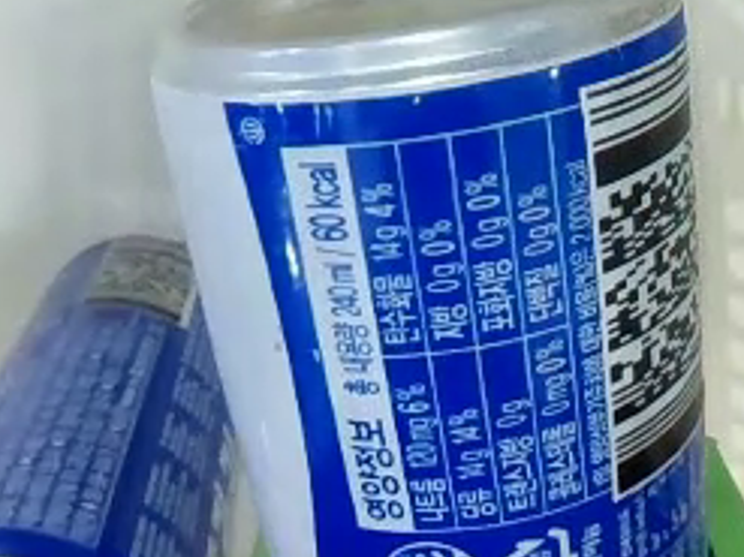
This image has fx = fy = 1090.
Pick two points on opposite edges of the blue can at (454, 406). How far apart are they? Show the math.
Real size ~ 4.5 cm
Endpoints: (232, 415), (702, 398)
Size in the image = sqrt((702 - 232)**2 + (415 - 398)**2) = 470 px
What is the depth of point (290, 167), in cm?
8.5
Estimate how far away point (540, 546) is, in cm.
9.5
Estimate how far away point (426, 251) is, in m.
0.085
